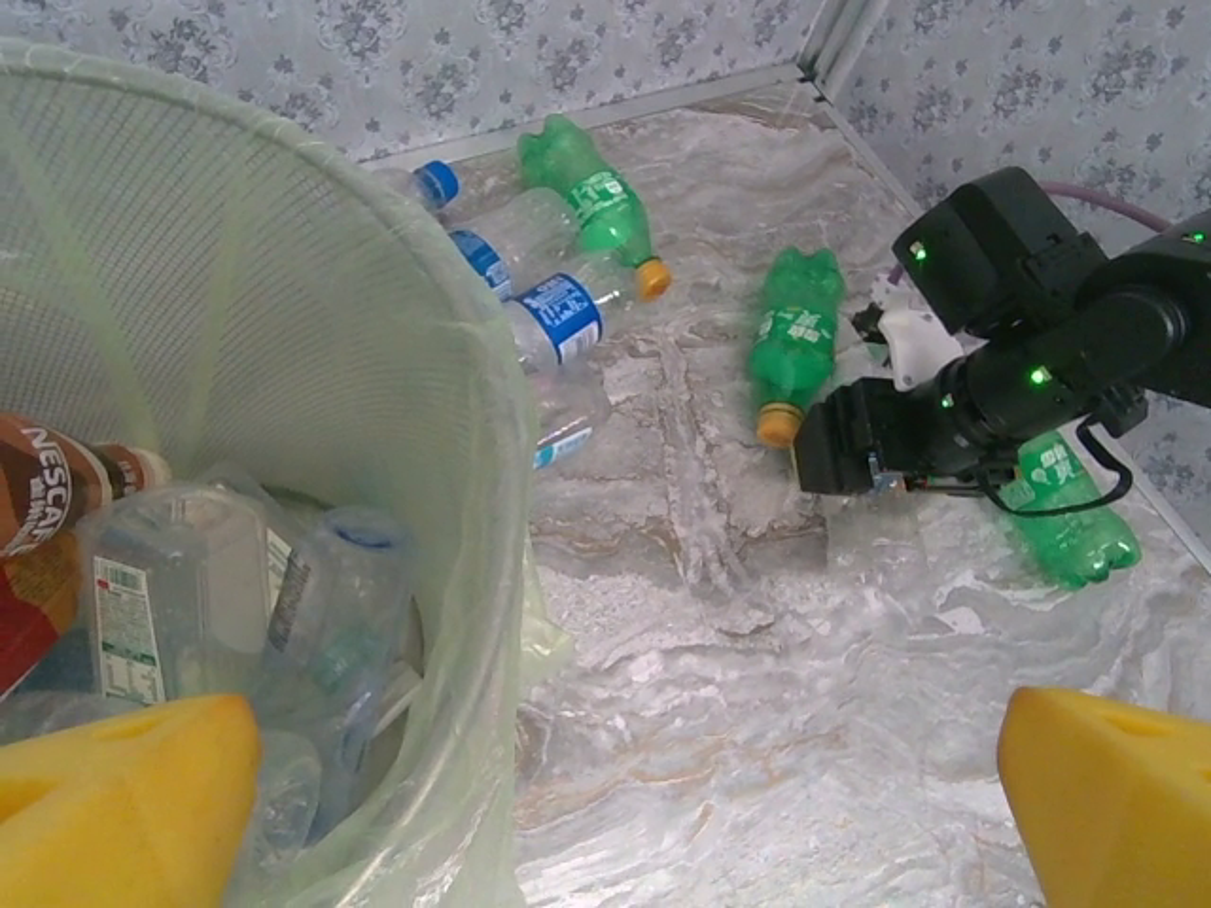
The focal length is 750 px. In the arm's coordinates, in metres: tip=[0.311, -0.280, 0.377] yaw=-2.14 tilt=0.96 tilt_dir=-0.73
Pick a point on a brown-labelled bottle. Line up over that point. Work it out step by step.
Brown-labelled bottle: at (55, 496)
Where the gripper would land: (473, 827)
Error right in the image: about -0.179 m
Error up in the image: about 0.107 m
Image right, in the arm's axes = (cos(yaw), sin(yaw)) = (cos(-2.14), sin(-2.14)) = (-0.539, -0.842)
Image up, in the arm's axes = (-sin(yaw), cos(yaw)) = (0.842, -0.539)
Move = error right * image right + error up * image up = -0.179 * (-0.539, -0.842) + 0.107 * (0.842, -0.539) = (0.187, 0.093) m
New position = tip + move = (0.311, -0.280) + (0.187, 0.093) = (0.498, -0.187) m
Distance to move = sqrt(0.187^2 + 0.093^2) = 0.209 m
Lined up before moving (within 0.02 m)? 0.209 >= 0.02, so no
